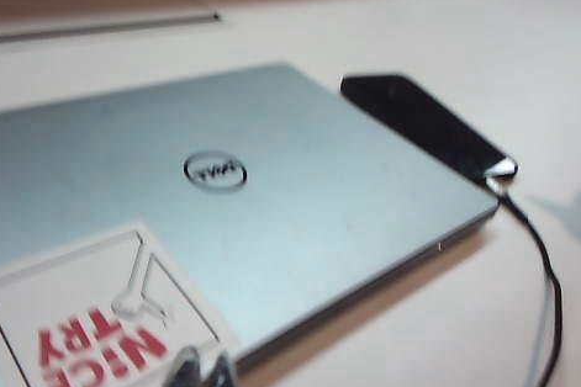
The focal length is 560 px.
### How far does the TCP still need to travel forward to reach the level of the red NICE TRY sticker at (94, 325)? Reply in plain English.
Along the tool axis, the red NICE TRY sticker at (94, 325) sits beyond the tool tip by 0.112 metres.

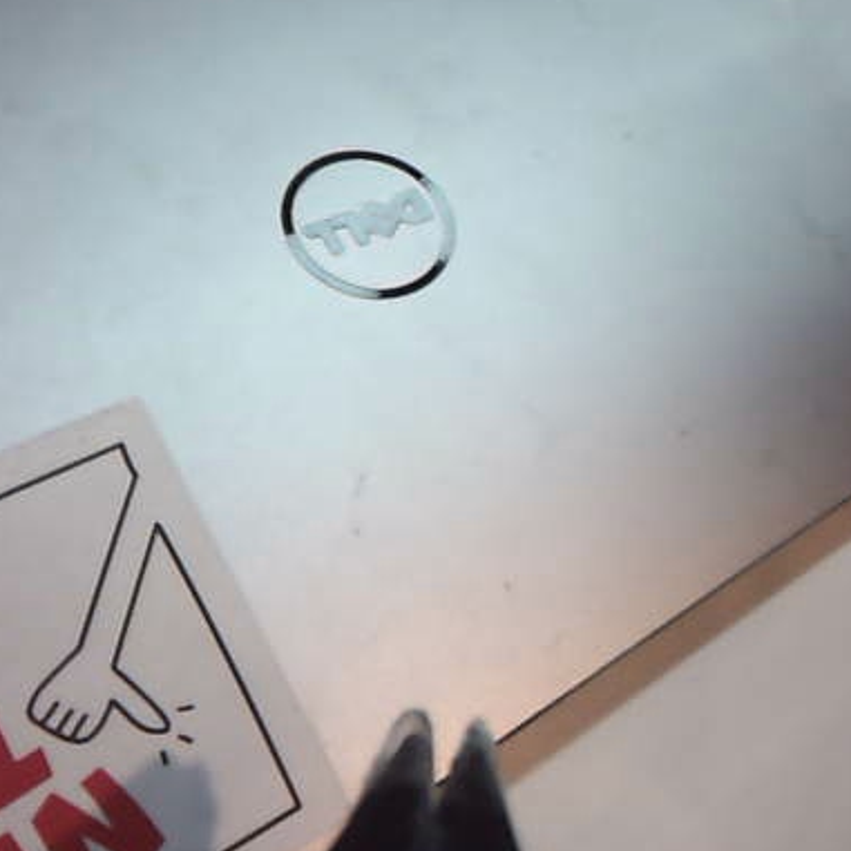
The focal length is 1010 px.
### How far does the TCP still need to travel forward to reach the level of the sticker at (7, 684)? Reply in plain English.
Along the tool axis, the sticker at (7, 684) sits beyond the tool tip by 0.062 metres.

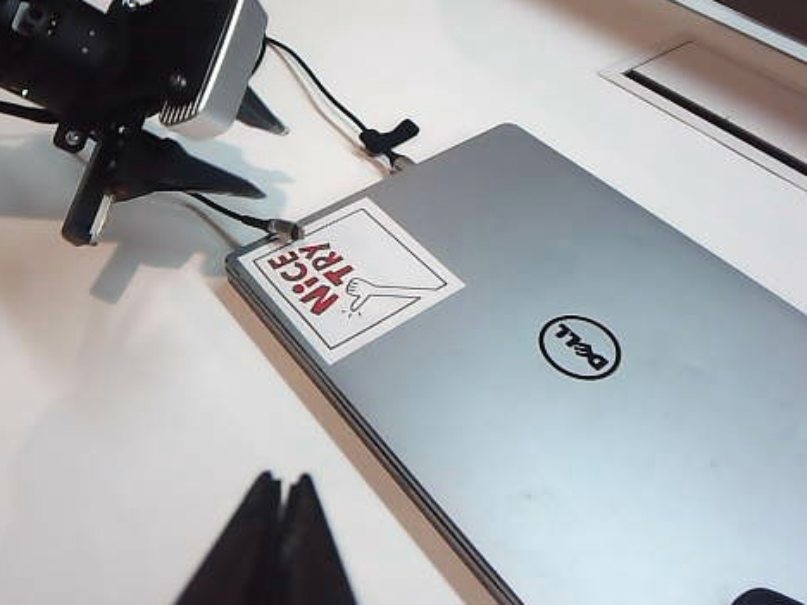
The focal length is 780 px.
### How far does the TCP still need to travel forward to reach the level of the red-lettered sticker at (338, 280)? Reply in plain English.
Along the tool axis, the red-lettered sticker at (338, 280) sits beyond the tool tip by 0.279 metres.

